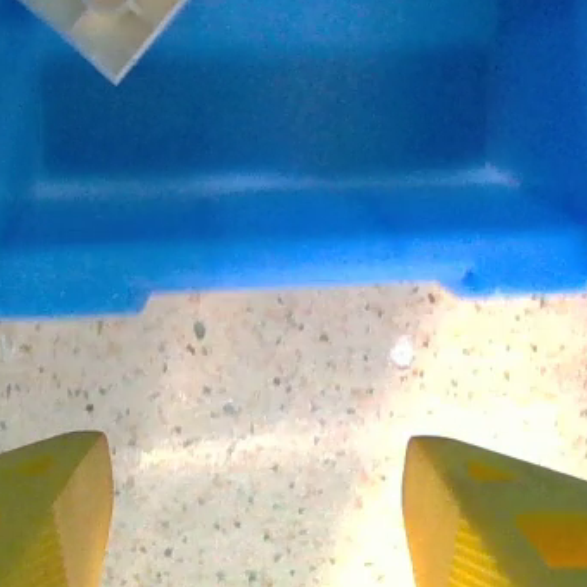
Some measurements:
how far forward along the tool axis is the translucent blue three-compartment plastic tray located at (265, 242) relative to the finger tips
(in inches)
2.2
